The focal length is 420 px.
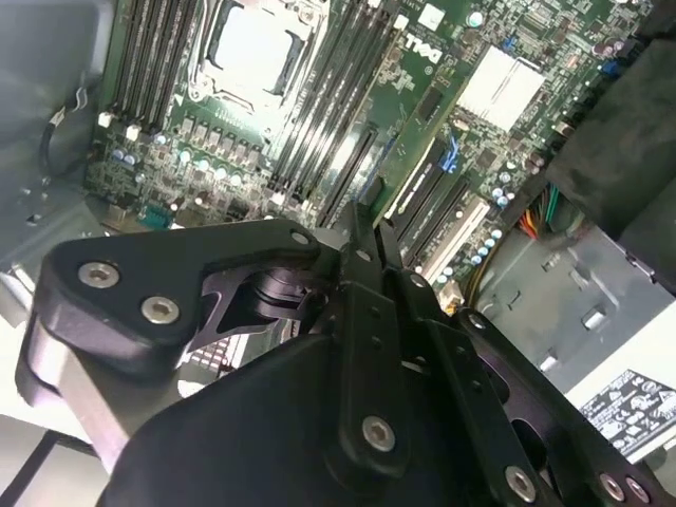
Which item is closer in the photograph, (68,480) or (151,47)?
(151,47)

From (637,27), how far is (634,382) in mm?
220

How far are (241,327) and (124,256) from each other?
0.124ft

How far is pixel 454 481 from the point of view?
7.1 cm

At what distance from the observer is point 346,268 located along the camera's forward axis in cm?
11.9

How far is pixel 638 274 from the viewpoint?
219mm

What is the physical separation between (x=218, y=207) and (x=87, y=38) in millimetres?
142

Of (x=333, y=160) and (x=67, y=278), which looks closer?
(x=67, y=278)

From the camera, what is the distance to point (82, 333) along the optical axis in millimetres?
69

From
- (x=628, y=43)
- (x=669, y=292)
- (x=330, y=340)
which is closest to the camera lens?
(x=330, y=340)

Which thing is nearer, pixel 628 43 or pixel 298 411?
pixel 298 411

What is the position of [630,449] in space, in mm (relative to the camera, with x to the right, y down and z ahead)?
(177, 120, 249)

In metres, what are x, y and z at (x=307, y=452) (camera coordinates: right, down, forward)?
(-0.004, 0.032, 0.065)

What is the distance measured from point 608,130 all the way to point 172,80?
0.284 m

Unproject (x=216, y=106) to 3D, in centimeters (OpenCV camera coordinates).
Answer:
(-8.7, -10.4, 30.1)

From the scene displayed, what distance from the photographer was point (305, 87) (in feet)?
0.953

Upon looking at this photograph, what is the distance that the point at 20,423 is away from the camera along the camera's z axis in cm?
162.3

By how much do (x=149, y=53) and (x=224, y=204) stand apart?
0.119 metres

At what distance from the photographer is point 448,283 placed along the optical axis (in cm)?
36.5

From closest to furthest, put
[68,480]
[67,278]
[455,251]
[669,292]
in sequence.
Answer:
[67,278]
[669,292]
[455,251]
[68,480]

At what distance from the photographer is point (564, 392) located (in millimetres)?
233

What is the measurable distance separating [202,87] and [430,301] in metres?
0.243

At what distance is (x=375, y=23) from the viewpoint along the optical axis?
26.8 centimetres
